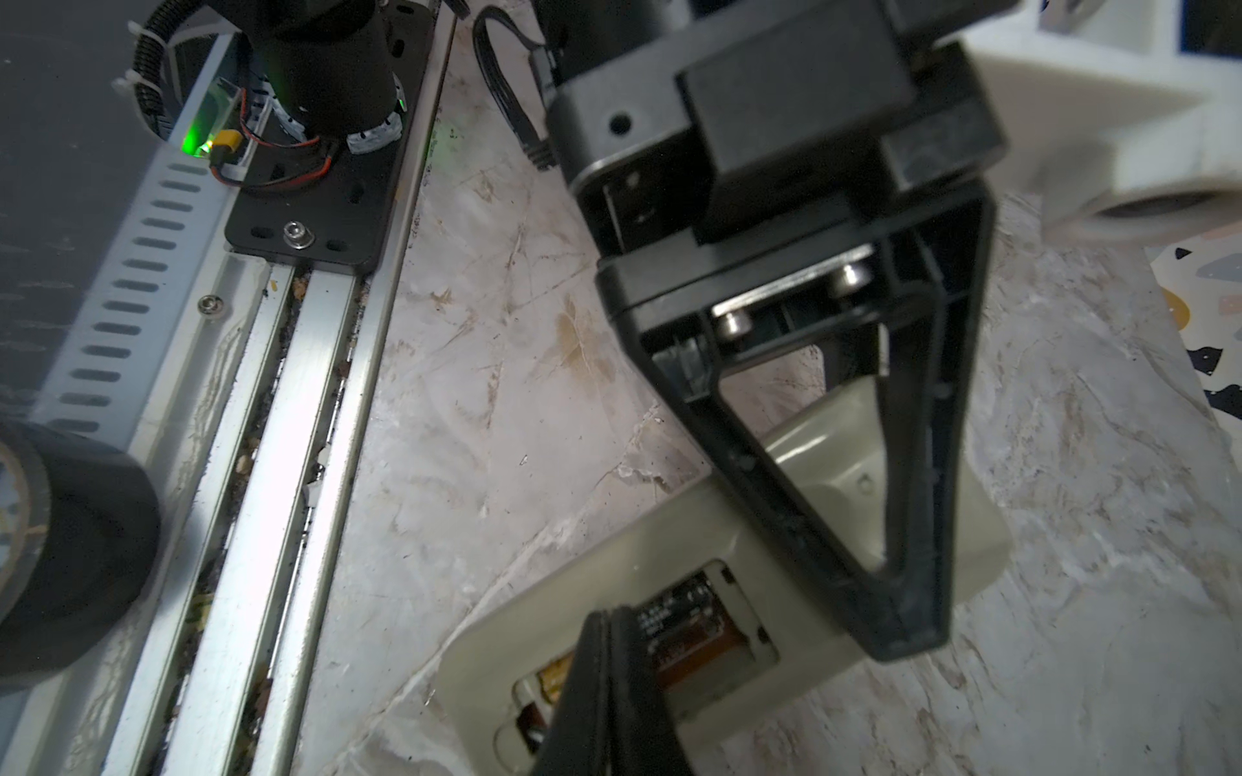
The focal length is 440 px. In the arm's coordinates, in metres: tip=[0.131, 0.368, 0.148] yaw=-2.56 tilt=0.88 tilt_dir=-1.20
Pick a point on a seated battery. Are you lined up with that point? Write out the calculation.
Seated battery: at (686, 628)
Going straight down, the gripper lands at: (539, 598)
Offset right in the image ~ 0.019 m
Offset up in the image ~ 0.001 m
Image right, in the arm's axes = (cos(yaw), sin(yaw)) = (cos(-2.56), sin(-2.56)) = (-0.836, -0.549)
Image up, in the arm's axes = (-sin(yaw), cos(yaw)) = (0.549, -0.836)
Move = offset right * image right + offset up * image up = 0.019 * (-0.836, -0.549) + 0.001 * (0.549, -0.836) = (-0.015, -0.011) m
Target = tip + move = (0.131, 0.368) + (-0.015, -0.011) = (0.116, 0.357) m
Distance to move = sqrt((-0.015)**2 + (-0.011)**2) = 0.019 m
Lined up (within 0.02 m)? 0.019 < 0.02, so yes
